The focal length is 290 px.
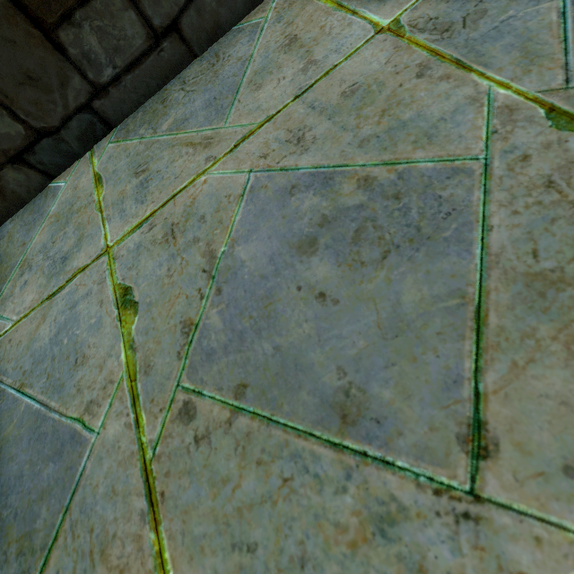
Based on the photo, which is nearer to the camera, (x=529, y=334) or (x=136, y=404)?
(x=529, y=334)

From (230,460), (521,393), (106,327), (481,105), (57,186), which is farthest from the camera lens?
(57,186)

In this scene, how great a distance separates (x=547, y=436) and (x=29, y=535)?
114 centimetres

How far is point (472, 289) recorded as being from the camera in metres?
0.55

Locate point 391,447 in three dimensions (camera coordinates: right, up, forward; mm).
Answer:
(184, -284, 506)

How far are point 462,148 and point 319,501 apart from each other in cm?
81

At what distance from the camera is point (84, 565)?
24.8 inches

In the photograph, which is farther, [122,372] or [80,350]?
[80,350]

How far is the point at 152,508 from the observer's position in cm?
62

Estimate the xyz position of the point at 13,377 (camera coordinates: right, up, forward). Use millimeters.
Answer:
(-919, -302, 963)

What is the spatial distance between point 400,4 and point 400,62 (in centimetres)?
29

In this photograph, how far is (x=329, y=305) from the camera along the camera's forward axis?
2.13ft

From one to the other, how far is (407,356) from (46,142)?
1707 millimetres

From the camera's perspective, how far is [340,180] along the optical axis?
768 millimetres

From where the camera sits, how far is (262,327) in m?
0.69

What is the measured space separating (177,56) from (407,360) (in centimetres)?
158

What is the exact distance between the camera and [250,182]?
0.89 m

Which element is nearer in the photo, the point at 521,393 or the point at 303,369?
the point at 521,393

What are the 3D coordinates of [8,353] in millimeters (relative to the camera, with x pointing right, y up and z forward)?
(-990, -238, 1021)

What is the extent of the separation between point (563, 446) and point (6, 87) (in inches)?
76.2

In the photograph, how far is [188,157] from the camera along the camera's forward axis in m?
1.07

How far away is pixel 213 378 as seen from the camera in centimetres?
69

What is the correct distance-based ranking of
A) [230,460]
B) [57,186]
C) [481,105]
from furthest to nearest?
[57,186] > [481,105] > [230,460]
